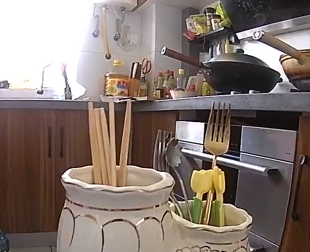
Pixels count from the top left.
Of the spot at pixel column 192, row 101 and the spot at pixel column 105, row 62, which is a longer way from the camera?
the spot at pixel column 105, row 62

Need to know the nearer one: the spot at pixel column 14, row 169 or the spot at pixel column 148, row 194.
the spot at pixel column 148, row 194

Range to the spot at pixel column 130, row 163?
1608 millimeters

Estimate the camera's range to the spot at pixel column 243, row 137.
825 millimeters

